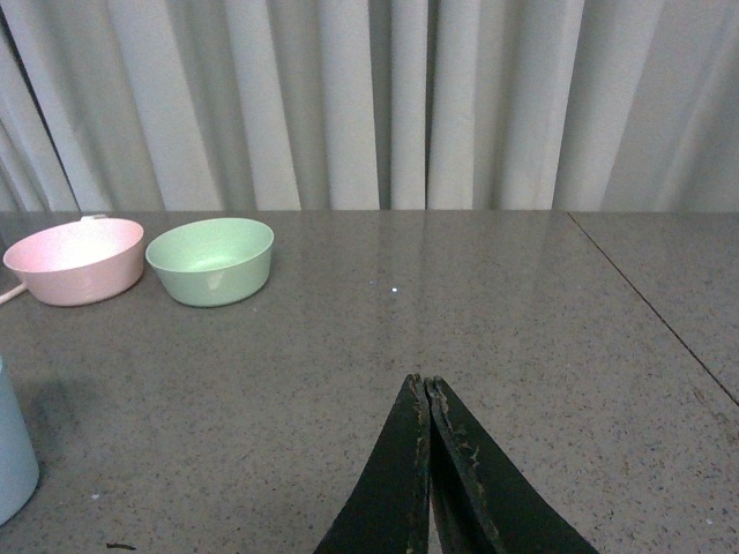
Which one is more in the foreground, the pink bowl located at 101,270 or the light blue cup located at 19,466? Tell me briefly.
The light blue cup is in front.
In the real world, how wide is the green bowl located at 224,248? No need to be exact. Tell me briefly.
Just about 11 centimetres.
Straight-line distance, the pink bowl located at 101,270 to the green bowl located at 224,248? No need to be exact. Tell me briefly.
I'd say 12 centimetres.
